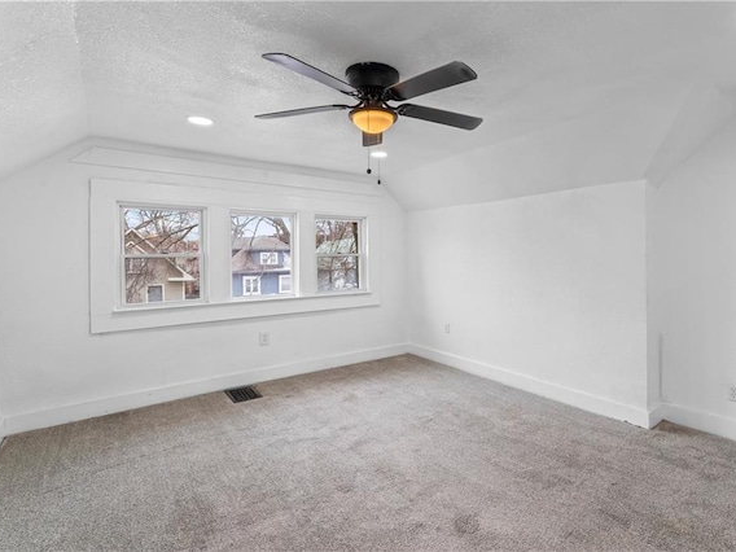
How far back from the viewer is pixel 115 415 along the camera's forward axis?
3.41m

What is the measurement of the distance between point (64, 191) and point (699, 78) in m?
4.49

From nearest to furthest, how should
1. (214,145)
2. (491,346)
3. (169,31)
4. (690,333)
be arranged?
1. (169,31)
2. (690,333)
3. (214,145)
4. (491,346)

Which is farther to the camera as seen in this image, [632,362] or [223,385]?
[223,385]

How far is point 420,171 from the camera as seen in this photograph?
4.36m

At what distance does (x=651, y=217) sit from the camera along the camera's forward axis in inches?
121

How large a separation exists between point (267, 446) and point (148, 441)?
90 centimetres

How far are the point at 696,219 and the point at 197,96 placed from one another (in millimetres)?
3630

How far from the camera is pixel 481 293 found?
4.39m

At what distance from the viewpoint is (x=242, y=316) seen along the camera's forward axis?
13.6 feet

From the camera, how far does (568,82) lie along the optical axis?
2.26m

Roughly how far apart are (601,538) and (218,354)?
3.42 m

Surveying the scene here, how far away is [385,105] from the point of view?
2.05 metres

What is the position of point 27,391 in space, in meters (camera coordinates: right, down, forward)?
(-2.65, 0.90, 3.14)

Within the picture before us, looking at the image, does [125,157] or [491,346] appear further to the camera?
[491,346]

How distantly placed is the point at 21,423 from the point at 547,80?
4405mm

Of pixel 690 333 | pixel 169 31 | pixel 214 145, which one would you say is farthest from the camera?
pixel 214 145

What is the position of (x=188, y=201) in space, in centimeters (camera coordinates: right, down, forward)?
(-172, -71, 382)

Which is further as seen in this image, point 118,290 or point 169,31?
point 118,290

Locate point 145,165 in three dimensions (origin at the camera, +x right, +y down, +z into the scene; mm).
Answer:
(-1996, -996, 3601)

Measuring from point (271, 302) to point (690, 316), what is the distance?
148 inches

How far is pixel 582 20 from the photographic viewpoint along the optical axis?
65.3 inches

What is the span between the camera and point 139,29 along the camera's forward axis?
1.74 m
